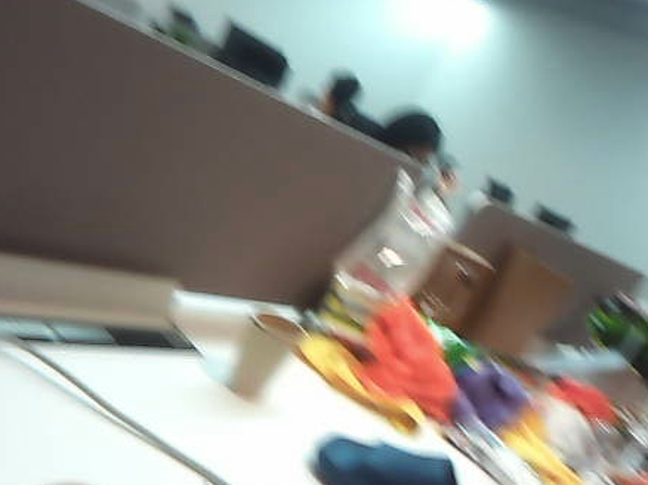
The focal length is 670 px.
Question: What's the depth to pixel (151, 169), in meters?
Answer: 0.83m

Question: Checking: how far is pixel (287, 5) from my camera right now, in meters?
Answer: 5.33m

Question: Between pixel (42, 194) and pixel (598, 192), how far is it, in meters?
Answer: 4.81m

